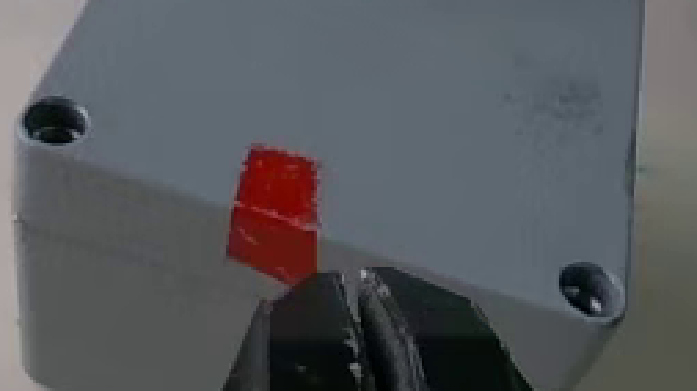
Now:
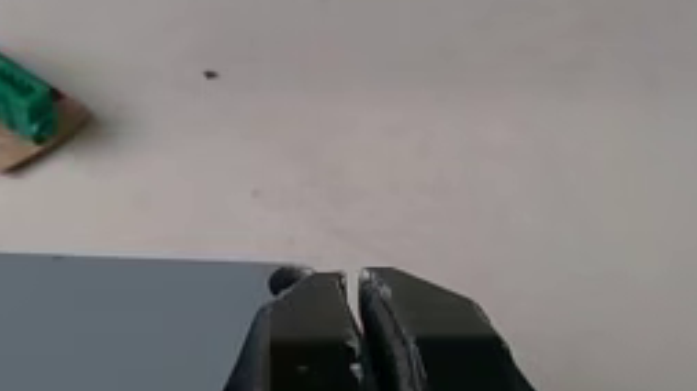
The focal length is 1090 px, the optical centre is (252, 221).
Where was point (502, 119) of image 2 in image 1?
out of view
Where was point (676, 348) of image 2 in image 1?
out of view
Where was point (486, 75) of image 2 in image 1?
out of view
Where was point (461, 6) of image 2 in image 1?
out of view
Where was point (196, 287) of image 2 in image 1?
out of view
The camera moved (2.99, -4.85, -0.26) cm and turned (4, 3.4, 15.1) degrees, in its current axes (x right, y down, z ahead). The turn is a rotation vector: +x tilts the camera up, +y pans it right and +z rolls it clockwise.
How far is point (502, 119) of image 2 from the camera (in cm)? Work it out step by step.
Match in image 1: out of view, so can't triangulate
Depth ≈ 29.0 cm
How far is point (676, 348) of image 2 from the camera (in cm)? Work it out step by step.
Match in image 1: out of view, so can't triangulate
Depth ≈ 24.0 cm
